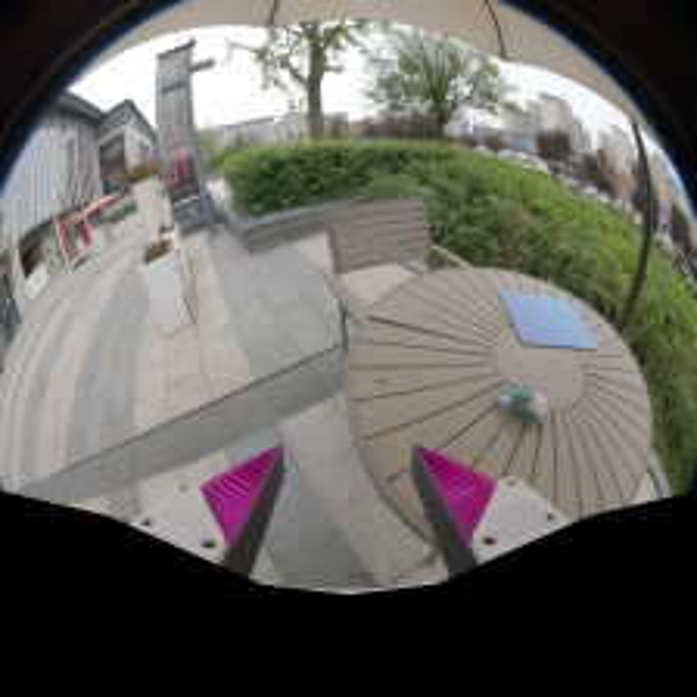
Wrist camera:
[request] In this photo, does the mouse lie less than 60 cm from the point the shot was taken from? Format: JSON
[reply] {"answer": true}
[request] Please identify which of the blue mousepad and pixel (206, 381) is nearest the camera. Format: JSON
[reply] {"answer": "blue mousepad"}
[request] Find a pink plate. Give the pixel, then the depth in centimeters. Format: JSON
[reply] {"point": null, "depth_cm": null}
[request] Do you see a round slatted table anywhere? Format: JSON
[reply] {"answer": true}
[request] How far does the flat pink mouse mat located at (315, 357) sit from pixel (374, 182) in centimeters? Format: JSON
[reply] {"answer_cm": null}
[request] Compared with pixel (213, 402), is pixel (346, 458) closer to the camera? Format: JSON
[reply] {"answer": true}
